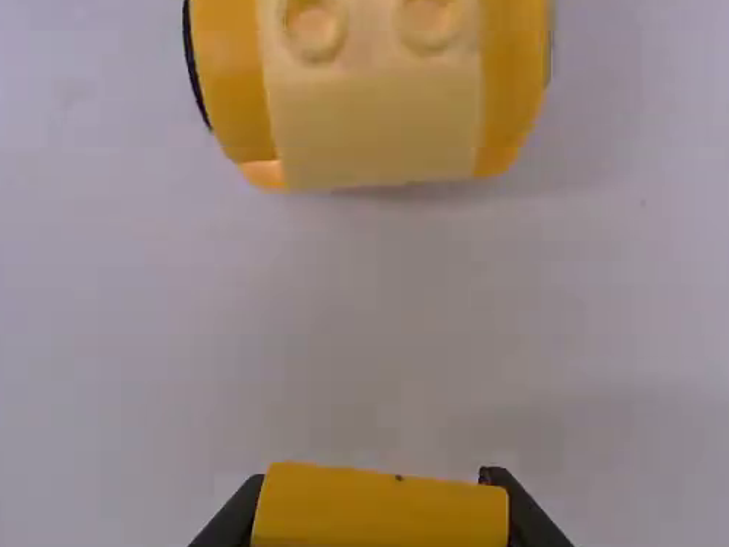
Which is closer to where the photo was taken from, the spot at column 314, row 419 or the spot at column 528, row 8?
the spot at column 528, row 8
Which one is less deep in the scene, the spot at column 527, row 63 or the spot at column 572, row 477?
the spot at column 527, row 63
Tell me the distance from the viewpoint to the spot at column 47, row 22. A rough figure will do.
5 inches
Let me know the depth of the spot at column 602, row 270. A rough figure will do.
5 inches
Compute the depth of the spot at column 650, row 420 in camera coordinates. A rough figure will do.
5 inches
